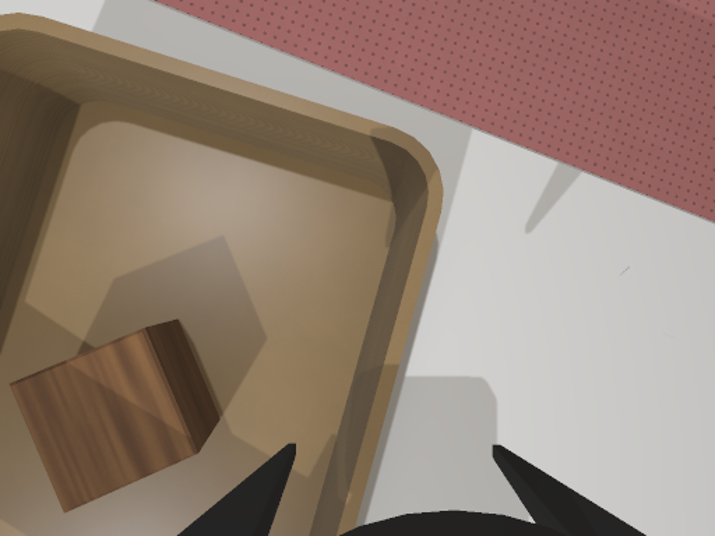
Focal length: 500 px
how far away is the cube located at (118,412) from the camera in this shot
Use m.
Its depth is about 0.195 m.
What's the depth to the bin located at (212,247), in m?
About 0.253 m from the camera.
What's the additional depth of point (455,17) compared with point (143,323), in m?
About 0.831 m further away.
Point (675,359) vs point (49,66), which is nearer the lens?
Point (49,66) is in front.
